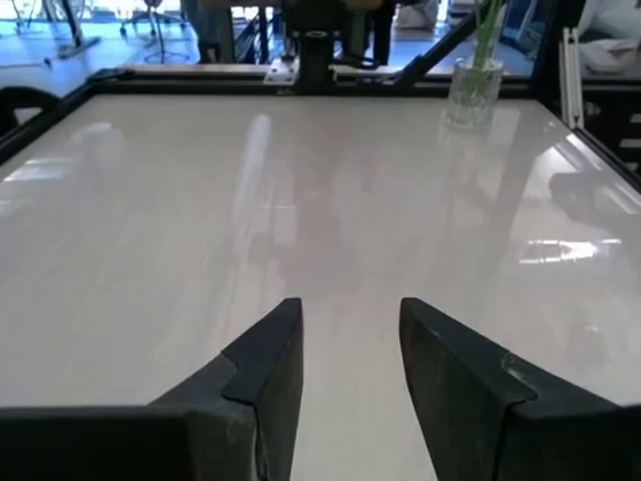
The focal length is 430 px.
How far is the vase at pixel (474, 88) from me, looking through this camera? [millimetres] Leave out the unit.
568
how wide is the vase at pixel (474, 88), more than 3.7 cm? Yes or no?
yes
